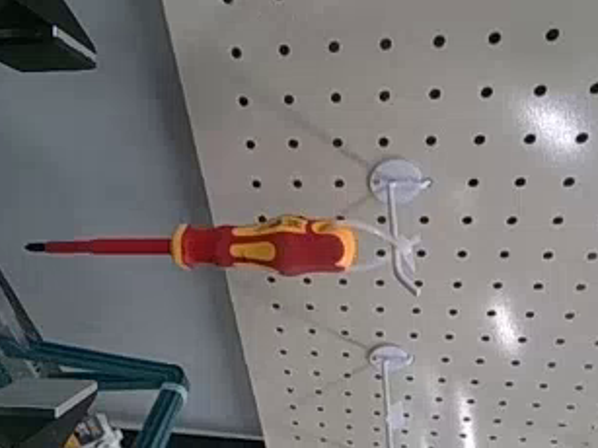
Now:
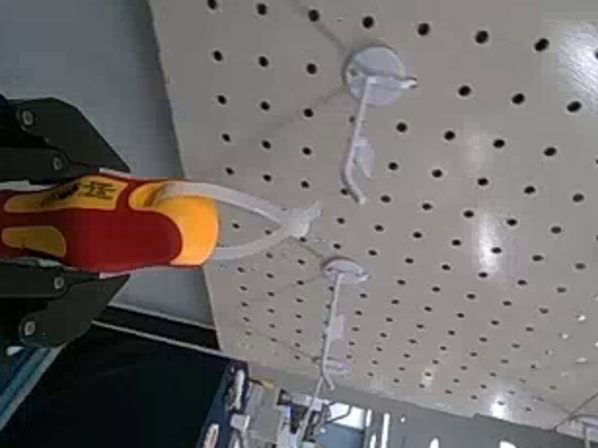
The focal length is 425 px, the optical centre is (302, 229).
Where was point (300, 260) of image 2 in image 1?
[345, 352]
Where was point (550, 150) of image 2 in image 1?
[557, 220]
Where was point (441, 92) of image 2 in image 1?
[453, 186]
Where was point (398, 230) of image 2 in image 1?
[434, 310]
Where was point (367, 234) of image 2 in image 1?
[406, 319]
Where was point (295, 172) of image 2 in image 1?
hidden
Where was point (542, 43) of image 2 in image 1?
[530, 138]
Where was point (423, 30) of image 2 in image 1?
[431, 141]
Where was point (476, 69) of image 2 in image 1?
[480, 164]
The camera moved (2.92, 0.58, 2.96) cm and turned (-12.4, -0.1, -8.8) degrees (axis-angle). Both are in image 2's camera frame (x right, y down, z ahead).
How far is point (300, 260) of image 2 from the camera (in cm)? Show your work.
Same point in image 1: (345, 352)
Lens distortion: small
With the camera's turn undone = (345, 352) rotated by (12.4, 0.1, 8.8) degrees = (332, 262)
Parallax in x = 332 - 300 = 32 px
Pixels from centre = 332 - 302 = 30 px
Depth = (focal length * move right - pixels from centre * move ahead) / parallax = (425 * 2.92 - 30 * 2.96) / 32 = (1241 - 88.8) / 32 = 1152.2 / 32 = 36.0 cm
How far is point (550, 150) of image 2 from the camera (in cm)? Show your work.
Same point in image 1: (557, 220)
Lens distortion: small
With the camera's turn undone = (557, 220) rotated by (12.4, 0.1, 8.8) degrees = (568, 167)
Parallax in x = 568 - 550 = 18 px
Pixels from centre = 568 - 302 = 266 px
Depth = (focal length * move right - pixels from centre * move ahead) / parallax = (425 * 2.92 - 266 * 2.96) / 18 = (1241 - 787.36) / 18 = 453.64 / 18 = 25.2 cm
